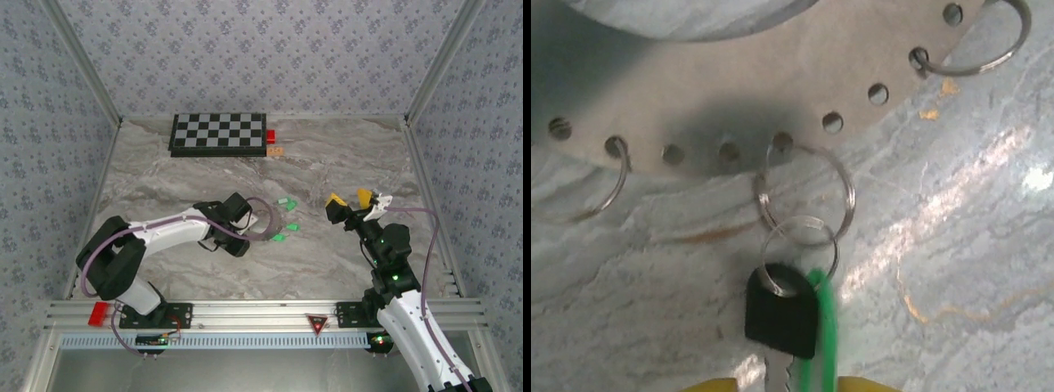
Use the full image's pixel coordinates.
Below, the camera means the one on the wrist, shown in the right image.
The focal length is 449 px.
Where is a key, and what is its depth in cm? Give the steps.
Pixel: (782, 324)
Endpoints: (745, 334), (817, 334)
Span in the image = 817 − 745 = 72 px
Physical span ≈ 1.7 cm
Depth = focal length × physical span ÷ span in the image = 449 × 1.7 ÷ 72 = 10.6 cm
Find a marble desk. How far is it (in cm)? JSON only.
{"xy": [1047, 303], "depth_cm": 12.1}
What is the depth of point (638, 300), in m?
0.10
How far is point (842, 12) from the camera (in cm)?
9.6
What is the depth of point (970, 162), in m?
0.11
